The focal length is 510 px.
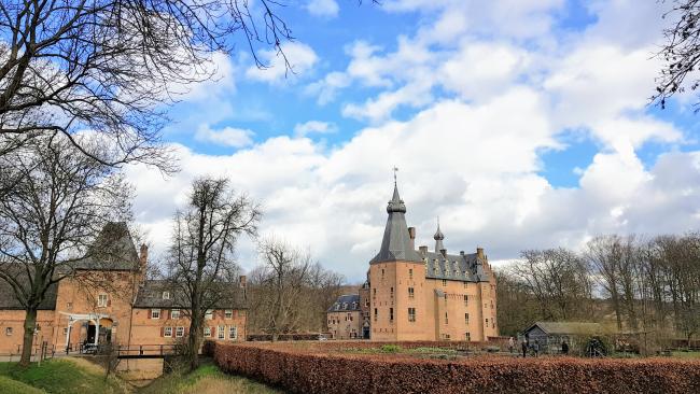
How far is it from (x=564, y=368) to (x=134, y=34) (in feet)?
42.1

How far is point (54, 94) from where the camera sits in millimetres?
7043

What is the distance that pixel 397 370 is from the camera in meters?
14.6

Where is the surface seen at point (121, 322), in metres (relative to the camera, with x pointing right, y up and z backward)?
(-20.17, -11.06, -45.22)

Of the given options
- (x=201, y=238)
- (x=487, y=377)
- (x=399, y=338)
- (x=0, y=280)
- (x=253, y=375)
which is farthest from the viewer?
(x=399, y=338)

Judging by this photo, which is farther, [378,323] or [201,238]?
[378,323]

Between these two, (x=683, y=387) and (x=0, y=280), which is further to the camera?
(x=0, y=280)

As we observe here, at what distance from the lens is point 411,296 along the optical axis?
5806cm

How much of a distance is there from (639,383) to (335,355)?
9.07 metres

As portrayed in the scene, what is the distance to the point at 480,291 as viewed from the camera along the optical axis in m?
68.1

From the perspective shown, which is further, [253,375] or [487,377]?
[253,375]

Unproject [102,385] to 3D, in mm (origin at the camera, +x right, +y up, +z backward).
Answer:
(-13332, -10195, -27672)

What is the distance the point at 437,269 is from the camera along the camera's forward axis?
65938 millimetres

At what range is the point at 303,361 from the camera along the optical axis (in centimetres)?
1861

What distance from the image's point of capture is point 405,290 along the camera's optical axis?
2277 inches

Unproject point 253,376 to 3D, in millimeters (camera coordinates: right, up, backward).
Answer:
(-4504, -8378, -23969)

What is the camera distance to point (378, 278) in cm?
5934

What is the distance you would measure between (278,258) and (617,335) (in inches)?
1220

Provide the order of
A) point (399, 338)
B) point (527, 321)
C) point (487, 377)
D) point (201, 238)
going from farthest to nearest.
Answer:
point (527, 321) > point (399, 338) > point (201, 238) > point (487, 377)

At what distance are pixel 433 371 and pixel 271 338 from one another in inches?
1564

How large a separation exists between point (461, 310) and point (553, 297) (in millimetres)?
11248

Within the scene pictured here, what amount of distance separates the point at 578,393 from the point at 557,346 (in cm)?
3233

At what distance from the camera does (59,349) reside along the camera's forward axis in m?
41.5
